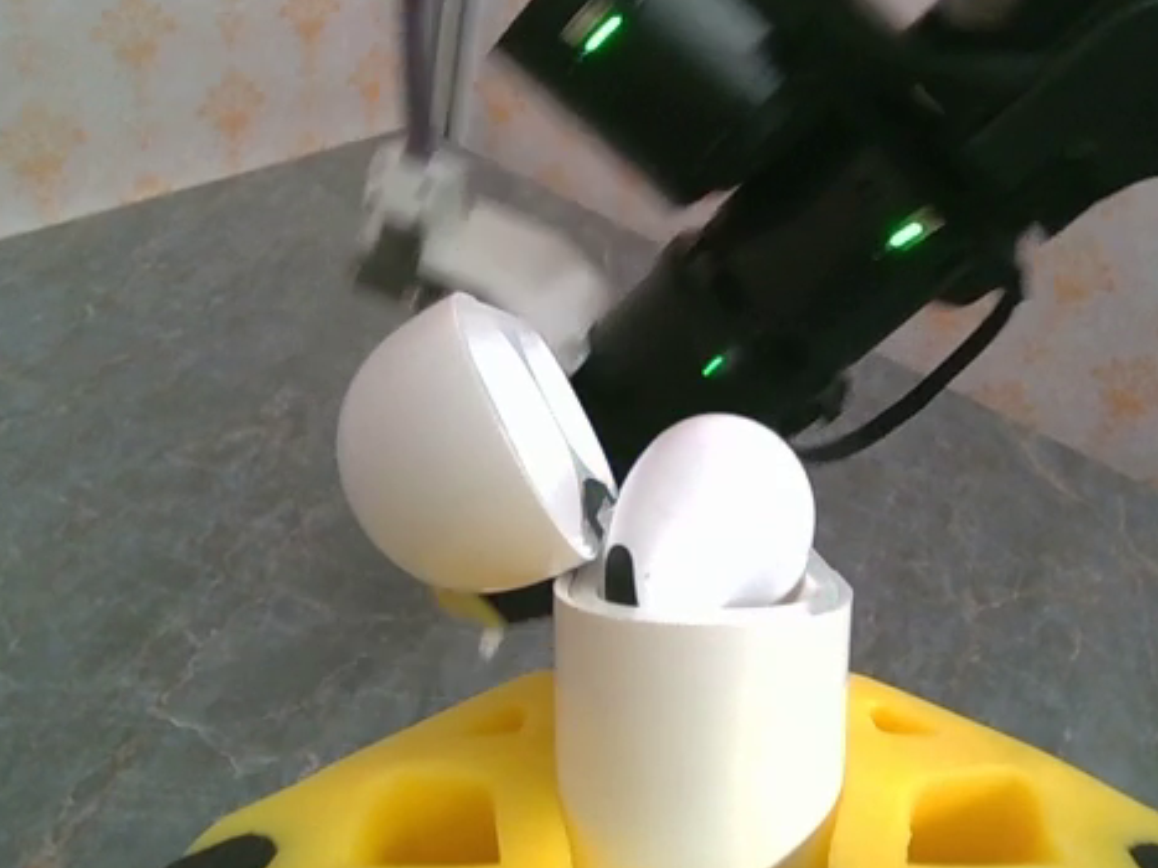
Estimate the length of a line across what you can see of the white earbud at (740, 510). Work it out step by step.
Real size ≈ 1.5 cm
Edges: (614, 517), (815, 507)
Size in pixels = √((815 − 614)² + (517 − 507)²) = 201 px
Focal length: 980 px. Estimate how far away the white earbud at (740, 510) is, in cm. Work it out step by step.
Depth = focal length × real size ÷ size in pixels = 980 × 1.5 ÷ 201 = 7.3 cm
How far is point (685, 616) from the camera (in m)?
0.061
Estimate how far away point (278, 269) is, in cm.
60.6
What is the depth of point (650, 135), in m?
0.218
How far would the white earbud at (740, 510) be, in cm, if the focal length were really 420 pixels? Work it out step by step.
Depth = focal length × real size ÷ size in pixels = 420 × 1.5 ÷ 201 = 3.1 cm
